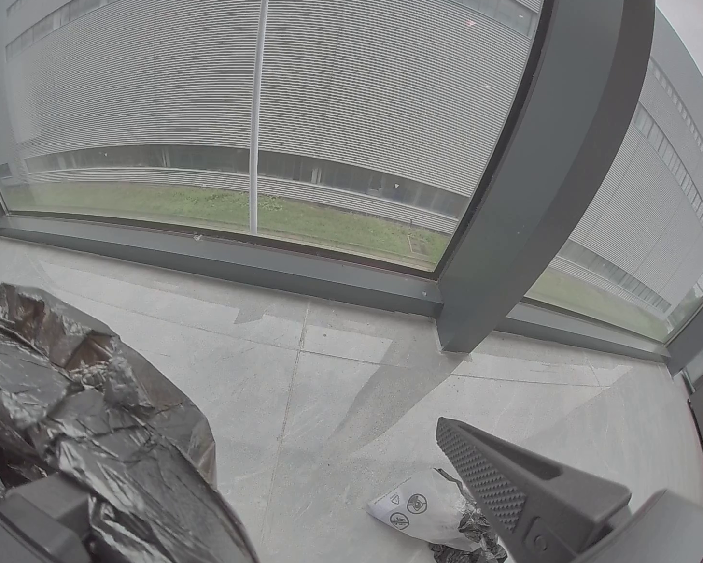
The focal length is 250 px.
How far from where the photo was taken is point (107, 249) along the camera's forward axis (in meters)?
0.39

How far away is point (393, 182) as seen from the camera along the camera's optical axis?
1.362ft

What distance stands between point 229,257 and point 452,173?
422 millimetres

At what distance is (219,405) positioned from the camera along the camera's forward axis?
0.925ft

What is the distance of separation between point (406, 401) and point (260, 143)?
0.47 m

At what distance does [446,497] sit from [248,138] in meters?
0.56

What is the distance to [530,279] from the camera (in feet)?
1.08

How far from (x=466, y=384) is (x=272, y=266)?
0.41 m

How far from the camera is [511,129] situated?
336 mm

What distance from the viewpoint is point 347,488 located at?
0.25m

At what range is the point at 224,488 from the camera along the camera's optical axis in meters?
0.21

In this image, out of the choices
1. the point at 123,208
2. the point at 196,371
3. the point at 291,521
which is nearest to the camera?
the point at 291,521

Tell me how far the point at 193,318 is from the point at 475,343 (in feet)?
1.64

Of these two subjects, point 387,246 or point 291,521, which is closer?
point 291,521

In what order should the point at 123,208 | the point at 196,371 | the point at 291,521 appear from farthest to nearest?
the point at 123,208
the point at 196,371
the point at 291,521

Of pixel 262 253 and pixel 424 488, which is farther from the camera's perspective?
pixel 262 253

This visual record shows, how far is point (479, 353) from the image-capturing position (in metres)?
0.46

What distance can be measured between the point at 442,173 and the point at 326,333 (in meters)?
0.33

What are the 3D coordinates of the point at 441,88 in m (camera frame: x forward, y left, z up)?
(0.317, -0.141, 0.285)

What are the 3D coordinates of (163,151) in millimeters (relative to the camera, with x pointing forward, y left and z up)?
(356, 336, 248)

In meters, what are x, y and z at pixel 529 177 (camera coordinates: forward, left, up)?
(0.300, -0.247, 0.143)

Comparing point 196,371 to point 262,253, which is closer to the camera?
point 196,371

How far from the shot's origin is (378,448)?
29.8cm
